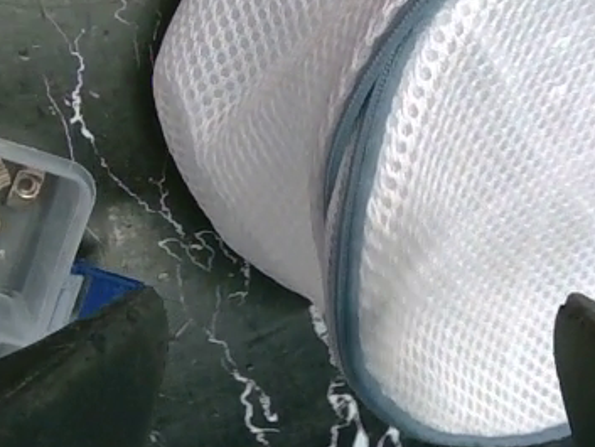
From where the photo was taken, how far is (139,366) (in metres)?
0.136

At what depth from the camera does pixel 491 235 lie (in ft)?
0.618

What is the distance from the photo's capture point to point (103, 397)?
11.8cm

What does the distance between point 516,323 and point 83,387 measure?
0.421 ft

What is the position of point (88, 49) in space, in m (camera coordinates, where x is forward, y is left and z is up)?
(0.232, 0.064, 0.054)

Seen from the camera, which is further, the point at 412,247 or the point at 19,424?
the point at 412,247

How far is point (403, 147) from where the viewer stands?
159 millimetres

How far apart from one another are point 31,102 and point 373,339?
130mm

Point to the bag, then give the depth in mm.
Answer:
[513, 127], 179 mm

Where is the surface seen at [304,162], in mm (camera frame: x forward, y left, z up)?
(180, -2, 15)

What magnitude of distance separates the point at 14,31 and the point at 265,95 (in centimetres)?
8.3

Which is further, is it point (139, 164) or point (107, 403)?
point (139, 164)

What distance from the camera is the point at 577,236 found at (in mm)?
204

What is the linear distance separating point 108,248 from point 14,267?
1.15 inches

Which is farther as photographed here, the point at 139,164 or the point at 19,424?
the point at 139,164

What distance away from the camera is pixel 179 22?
220 millimetres

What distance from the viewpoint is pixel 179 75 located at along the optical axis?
218 millimetres

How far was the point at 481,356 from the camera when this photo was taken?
19.4 centimetres
